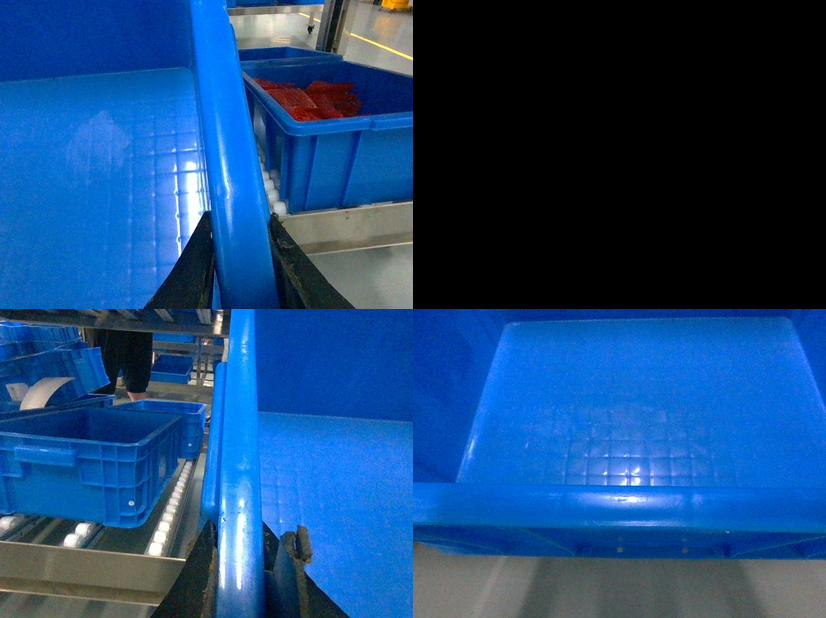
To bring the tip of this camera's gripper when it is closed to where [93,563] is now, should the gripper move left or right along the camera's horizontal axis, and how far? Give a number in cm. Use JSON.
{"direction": "left", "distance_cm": 20.2}

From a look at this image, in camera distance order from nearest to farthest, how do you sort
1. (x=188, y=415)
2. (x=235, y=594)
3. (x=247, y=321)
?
(x=235, y=594)
(x=247, y=321)
(x=188, y=415)

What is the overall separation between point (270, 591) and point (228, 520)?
25 millimetres

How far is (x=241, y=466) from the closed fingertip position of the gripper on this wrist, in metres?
0.02

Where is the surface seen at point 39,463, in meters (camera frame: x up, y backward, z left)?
(0.010, -0.437, 0.293)

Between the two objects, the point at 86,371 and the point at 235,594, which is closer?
the point at 235,594

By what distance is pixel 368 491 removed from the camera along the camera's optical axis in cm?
27.0

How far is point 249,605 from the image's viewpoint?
0.07 m

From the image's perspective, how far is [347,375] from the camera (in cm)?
28.5

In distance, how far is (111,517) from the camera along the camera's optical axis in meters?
0.49

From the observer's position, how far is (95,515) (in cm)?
49.6

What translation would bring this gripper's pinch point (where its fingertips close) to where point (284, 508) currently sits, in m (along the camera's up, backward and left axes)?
(-0.016, -0.155, -0.060)

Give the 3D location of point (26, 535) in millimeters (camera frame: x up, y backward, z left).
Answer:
(-134, -525, 378)

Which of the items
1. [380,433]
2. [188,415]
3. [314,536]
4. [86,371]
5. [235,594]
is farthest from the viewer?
[86,371]

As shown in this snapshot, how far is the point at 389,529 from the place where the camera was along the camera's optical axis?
0.823 feet

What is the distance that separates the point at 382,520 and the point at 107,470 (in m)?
0.41

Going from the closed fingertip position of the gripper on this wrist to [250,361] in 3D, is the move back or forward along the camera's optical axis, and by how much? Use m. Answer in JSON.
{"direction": "forward", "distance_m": 0.040}

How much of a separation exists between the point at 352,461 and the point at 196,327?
97.7 centimetres

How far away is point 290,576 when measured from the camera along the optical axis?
6.8cm

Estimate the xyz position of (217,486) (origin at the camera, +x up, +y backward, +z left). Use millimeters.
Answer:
(-7, -101, -1)

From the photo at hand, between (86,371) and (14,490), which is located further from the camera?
(86,371)

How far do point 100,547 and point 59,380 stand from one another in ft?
2.03

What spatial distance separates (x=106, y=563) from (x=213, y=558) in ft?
1.31

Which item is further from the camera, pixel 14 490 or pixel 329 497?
pixel 14 490

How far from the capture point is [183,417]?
2.836 ft

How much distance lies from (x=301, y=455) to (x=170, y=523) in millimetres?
346

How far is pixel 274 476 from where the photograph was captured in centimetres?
27.4
